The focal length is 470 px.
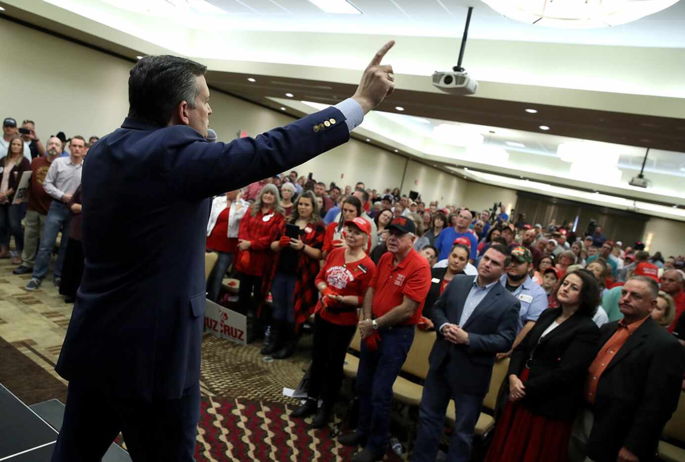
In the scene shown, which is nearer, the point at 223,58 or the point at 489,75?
the point at 489,75

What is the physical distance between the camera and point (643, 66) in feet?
19.6

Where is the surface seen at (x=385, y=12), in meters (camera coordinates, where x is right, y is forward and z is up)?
(0.62, 6.76, 3.15)

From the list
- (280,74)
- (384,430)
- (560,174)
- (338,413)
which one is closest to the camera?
(384,430)

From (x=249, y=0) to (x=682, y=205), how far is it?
15483mm

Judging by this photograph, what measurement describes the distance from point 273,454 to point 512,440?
4.96ft

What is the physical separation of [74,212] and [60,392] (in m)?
2.29

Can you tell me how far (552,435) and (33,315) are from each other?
452 centimetres

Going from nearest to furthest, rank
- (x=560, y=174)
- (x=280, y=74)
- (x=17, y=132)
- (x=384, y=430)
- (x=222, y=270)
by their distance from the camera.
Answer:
(x=384, y=430) < (x=222, y=270) < (x=17, y=132) < (x=280, y=74) < (x=560, y=174)

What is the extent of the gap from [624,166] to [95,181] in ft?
55.8

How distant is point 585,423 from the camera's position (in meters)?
2.83

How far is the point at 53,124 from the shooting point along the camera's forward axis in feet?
29.9

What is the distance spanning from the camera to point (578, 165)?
9695 mm

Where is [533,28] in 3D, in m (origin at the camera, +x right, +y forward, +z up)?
(2.55, 6.24, 2.69)

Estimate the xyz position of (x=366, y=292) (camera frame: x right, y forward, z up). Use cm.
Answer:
(17, 343, -45)

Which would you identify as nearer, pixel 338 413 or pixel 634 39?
pixel 338 413

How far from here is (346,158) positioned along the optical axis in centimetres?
1625

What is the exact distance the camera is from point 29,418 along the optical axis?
2.42m

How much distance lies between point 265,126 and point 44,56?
5.78 meters

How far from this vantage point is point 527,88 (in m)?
6.54

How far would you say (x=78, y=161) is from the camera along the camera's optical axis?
17.1 feet

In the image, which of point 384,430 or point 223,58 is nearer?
point 384,430

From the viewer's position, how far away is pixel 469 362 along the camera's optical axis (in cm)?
286
